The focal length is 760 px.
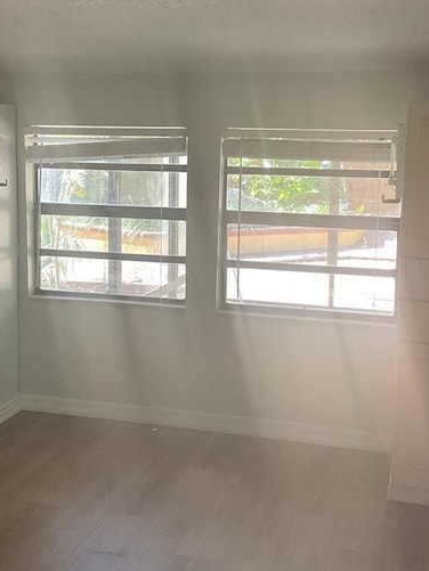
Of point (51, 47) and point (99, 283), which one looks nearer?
point (51, 47)

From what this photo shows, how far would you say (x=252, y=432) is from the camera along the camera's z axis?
4.21m

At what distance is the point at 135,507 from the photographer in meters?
3.36

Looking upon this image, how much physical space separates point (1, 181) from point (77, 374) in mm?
1191

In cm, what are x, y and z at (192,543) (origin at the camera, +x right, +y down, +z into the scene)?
(-9, 102, 308)

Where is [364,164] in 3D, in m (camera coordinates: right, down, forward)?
(0.77, -0.62, 3.86)

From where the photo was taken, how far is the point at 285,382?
13.5ft

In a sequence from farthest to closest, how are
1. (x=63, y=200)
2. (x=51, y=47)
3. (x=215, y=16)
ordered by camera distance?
(x=63, y=200), (x=51, y=47), (x=215, y=16)

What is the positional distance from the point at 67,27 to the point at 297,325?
1901mm

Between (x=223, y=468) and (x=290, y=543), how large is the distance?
0.74 meters

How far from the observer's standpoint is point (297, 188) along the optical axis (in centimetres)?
398

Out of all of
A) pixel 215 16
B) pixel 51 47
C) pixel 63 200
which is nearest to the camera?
pixel 215 16

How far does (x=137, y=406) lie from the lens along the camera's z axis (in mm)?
4378

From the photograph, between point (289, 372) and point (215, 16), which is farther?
point (289, 372)

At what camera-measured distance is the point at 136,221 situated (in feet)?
14.0

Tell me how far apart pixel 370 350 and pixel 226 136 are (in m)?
1.36

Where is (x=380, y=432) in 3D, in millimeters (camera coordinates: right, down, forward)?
(868, 766, 4029)

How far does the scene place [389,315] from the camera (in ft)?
13.1

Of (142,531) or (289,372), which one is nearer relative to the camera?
(142,531)

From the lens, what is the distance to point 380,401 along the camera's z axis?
4009 mm

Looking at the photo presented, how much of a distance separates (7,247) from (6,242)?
0.04 meters

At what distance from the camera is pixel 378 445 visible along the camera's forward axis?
4.04 meters

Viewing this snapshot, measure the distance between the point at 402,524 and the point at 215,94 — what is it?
229 cm
